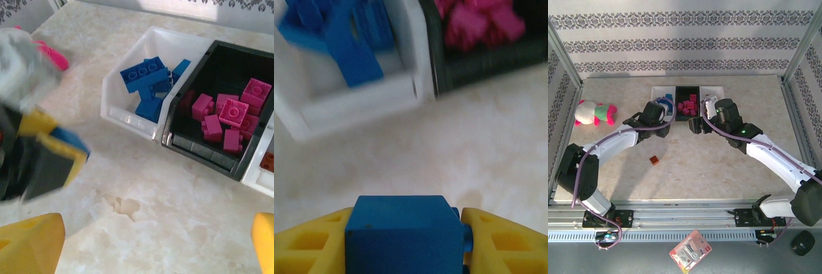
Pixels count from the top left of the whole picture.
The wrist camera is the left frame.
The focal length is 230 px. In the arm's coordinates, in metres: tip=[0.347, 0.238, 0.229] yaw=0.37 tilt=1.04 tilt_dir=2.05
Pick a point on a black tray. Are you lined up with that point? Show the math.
Black tray: at (203, 151)
Where the gripper would land if lowered straight down: (190, 263)
Offset right in the image ≈ 0.031 m
Offset up in the image ≈ 0.129 m
Image right, in the arm's axes = (cos(yaw), sin(yaw)) = (cos(0.37), sin(0.37)) = (0.932, 0.362)
Image up, in the arm's axes = (-sin(yaw), cos(yaw)) = (-0.362, 0.932)
Move = offset right × image right + offset up × image up = 0.031 × (0.932, 0.362) + 0.129 × (-0.362, 0.932) = (-0.018, 0.131) m
Target = tip + move = (0.347, 0.238) + (-0.018, 0.131) = (0.329, 0.369) m
Distance to move = √((-0.018)² + 0.131²) = 0.132 m
Lined up (within 0.02 m)? 0.132 ≥ 0.02, so no
